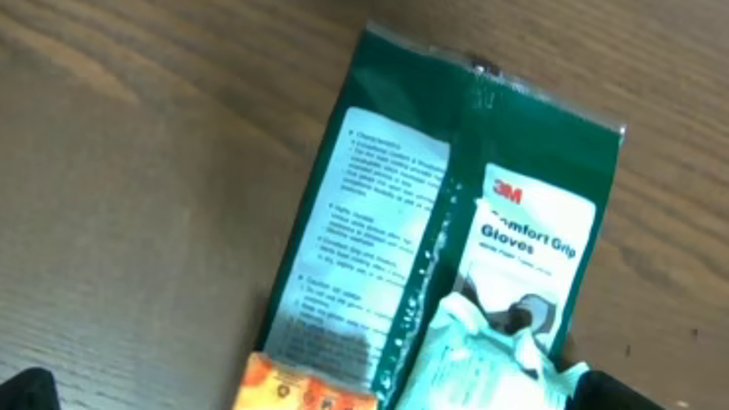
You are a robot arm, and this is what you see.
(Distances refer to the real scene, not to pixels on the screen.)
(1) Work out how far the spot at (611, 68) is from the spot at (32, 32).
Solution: The 3D distance between the spot at (611, 68) and the spot at (32, 32) comes to 277 mm.
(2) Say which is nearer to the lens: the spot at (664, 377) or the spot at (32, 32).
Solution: Of the spot at (32, 32) and the spot at (664, 377), the one nearer the lens is the spot at (32, 32).
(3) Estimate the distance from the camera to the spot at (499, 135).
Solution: The depth of the spot at (499, 135) is 304 mm.
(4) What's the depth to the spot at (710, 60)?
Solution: The depth of the spot at (710, 60) is 349 mm.
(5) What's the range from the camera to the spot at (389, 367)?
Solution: The spot at (389, 367) sits 272 mm from the camera.
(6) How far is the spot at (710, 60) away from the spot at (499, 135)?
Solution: Measured point to point, the spot at (710, 60) and the spot at (499, 135) are 134 mm apart.
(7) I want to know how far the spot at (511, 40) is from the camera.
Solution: The depth of the spot at (511, 40) is 320 mm.
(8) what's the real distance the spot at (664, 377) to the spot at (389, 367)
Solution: Going straight from the spot at (664, 377) to the spot at (389, 367) covers 143 mm.
